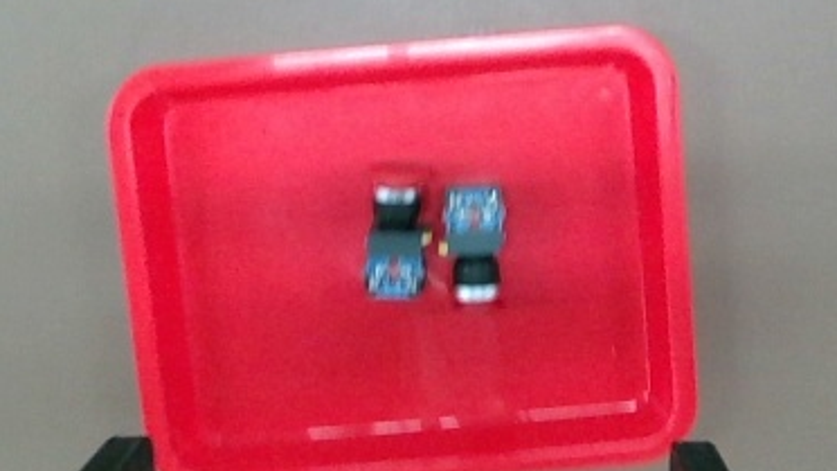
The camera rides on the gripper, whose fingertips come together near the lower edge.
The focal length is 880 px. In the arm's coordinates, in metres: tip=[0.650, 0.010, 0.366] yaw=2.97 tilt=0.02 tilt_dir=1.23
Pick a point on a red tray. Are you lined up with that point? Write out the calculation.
Red tray: pixel (286, 379)
Going straight down, the gripper lands at: (456, 162)
Gap right in the image ≈ -0.112 m
Gap up in the image ≈ -0.138 m
Image right, in the arm's axes = (cos(yaw), sin(yaw)) = (cos(2.97), sin(2.97)) = (-0.985, 0.171)
Image up, in the arm's axes = (-sin(yaw), cos(yaw)) = (-0.171, -0.985)
Move = gap right × image right + gap up × image up = -0.112 × (-0.985, 0.171) + (-0.138) × (-0.171, -0.985) = (0.134, 0.117) m
Target = tip + move = (0.650, 0.010) + (0.134, 0.117) = (0.784, 0.127) m
Distance to move = √(0.134² + 0.117²) = 0.178 m
Lined up (within 0.02 m)? 0.178 ≥ 0.02, so no
